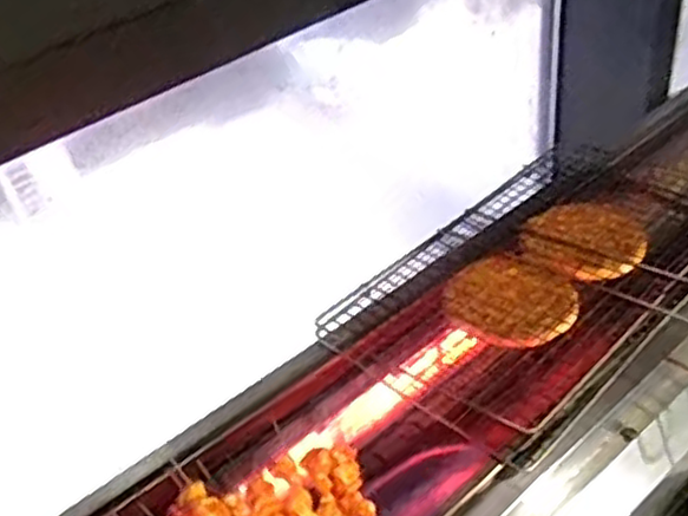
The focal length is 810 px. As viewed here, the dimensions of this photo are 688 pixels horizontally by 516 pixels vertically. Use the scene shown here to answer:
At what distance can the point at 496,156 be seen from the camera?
1222 mm

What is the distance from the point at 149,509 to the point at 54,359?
68.4cm

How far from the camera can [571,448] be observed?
2.082 ft

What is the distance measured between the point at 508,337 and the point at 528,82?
2.218 ft

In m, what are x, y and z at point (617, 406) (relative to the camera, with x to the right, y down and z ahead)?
(0.231, 0.125, 0.652)

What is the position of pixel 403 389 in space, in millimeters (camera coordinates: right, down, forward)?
(51, 110, 671)

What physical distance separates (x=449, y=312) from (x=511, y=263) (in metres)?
0.09

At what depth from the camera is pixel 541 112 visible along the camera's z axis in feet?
4.11

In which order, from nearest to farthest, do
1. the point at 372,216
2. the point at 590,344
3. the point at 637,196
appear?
the point at 590,344 → the point at 637,196 → the point at 372,216

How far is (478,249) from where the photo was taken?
2.532 feet

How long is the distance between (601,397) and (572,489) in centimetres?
7.9

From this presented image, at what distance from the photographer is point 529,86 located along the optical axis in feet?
4.05

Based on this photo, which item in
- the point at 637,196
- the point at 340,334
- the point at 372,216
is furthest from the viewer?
the point at 372,216

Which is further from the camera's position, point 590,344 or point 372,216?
point 372,216

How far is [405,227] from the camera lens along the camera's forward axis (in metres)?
1.27

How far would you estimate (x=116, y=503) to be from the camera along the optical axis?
0.61 meters

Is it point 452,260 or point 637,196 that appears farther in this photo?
point 637,196

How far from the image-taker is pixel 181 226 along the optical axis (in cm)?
136.4

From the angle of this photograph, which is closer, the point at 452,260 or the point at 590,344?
the point at 590,344

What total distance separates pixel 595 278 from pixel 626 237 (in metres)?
0.06

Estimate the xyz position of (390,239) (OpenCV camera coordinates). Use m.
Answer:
(0.076, -0.027, 1.270)

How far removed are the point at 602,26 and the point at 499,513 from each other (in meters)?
0.83

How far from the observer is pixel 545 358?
0.66 metres
